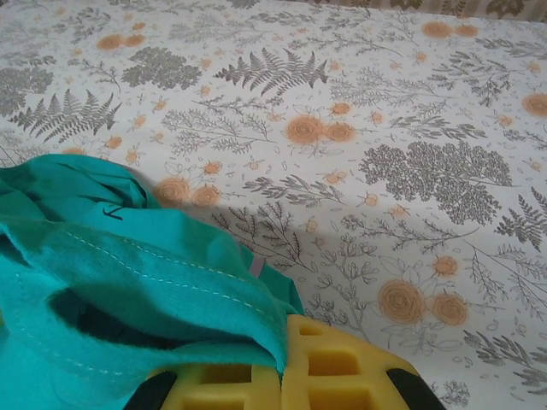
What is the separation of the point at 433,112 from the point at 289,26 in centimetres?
26.0

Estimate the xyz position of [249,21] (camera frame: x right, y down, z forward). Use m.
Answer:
(-0.042, -0.289, 0.524)

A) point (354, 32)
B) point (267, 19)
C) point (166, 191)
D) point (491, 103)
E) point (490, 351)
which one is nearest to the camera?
point (490, 351)

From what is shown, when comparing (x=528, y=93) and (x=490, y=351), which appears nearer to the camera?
(x=490, y=351)

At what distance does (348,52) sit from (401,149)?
0.595ft

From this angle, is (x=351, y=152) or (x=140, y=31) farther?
(x=140, y=31)

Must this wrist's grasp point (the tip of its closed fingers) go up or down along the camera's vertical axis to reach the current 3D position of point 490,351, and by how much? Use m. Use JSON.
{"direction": "down", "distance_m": 0.083}

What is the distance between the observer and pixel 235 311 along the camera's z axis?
0.07m

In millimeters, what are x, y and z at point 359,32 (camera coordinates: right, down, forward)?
(123, -255, 489)

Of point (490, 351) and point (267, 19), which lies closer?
point (490, 351)

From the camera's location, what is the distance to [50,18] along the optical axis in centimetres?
57.9

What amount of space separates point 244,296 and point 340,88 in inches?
16.05

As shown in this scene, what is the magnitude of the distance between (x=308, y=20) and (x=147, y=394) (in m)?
0.56

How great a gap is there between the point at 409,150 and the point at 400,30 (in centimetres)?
22.5

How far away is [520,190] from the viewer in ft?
1.11

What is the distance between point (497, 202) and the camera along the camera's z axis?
13.10 inches

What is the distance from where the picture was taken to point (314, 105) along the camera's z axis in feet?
1.38

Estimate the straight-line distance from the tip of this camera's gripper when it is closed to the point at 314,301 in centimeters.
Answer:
21.4

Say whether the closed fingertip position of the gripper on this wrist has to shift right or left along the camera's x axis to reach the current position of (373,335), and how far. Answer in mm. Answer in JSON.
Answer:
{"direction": "right", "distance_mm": 82}

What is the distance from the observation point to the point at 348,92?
427mm

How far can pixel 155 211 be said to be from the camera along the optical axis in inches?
12.14

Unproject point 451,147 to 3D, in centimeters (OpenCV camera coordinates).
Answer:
(19.7, -6.4, 37.2)

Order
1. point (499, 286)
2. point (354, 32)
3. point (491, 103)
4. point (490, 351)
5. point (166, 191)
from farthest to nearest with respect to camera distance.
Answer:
1. point (354, 32)
2. point (491, 103)
3. point (166, 191)
4. point (499, 286)
5. point (490, 351)

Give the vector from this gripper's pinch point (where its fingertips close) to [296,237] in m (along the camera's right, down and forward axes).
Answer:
(0.019, -0.003, 0.238)

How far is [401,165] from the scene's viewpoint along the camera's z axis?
0.36 m

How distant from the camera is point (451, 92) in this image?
413mm

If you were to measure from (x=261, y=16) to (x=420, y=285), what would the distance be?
46.5 centimetres
